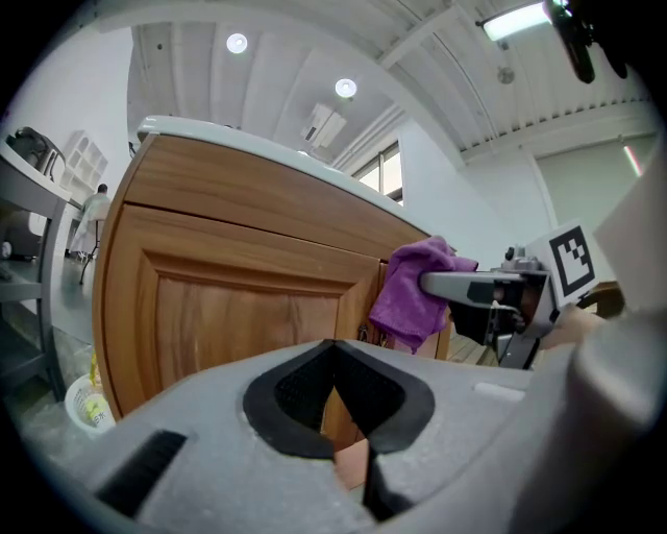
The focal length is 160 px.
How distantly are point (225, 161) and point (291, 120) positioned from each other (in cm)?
558.8

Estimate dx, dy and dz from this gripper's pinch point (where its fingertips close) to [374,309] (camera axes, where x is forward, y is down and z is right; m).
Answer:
(0.067, -0.001, 0.040)

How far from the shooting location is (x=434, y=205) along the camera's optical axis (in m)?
2.372

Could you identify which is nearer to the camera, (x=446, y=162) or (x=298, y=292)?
(x=298, y=292)

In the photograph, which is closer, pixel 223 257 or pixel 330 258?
pixel 223 257

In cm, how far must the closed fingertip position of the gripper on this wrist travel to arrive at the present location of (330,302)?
5.6

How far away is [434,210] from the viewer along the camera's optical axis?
2.368 m

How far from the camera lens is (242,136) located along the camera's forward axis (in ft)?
0.386

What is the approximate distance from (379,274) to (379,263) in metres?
0.015

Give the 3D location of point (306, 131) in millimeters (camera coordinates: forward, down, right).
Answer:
(4034, -4123, -836)

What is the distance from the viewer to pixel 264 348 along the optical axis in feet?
0.415

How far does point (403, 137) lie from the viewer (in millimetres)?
3067

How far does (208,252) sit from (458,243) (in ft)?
8.910

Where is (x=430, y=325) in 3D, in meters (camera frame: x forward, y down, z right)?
(0.151, 0.068, 0.107)

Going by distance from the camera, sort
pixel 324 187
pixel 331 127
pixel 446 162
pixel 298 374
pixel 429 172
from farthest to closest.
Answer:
pixel 331 127 → pixel 429 172 → pixel 446 162 → pixel 324 187 → pixel 298 374

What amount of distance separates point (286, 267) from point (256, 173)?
92 millimetres

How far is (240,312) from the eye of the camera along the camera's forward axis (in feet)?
0.392

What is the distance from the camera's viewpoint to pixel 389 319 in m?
0.168

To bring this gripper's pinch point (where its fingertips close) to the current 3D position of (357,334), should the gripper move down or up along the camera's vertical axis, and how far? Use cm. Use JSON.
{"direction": "down", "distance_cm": 2.7}

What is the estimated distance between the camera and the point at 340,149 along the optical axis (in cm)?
468.3

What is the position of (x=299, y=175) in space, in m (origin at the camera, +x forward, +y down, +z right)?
(0.148, -0.091, -0.035)

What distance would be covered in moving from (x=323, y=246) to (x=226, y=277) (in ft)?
0.304

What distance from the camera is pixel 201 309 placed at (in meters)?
0.104

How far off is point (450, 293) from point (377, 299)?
0.264 ft

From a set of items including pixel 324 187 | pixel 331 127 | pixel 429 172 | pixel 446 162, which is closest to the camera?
pixel 324 187

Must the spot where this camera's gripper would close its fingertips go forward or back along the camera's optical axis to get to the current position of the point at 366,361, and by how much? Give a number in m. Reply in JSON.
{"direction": "back", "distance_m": 0.035}

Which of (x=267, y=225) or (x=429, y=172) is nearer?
(x=267, y=225)
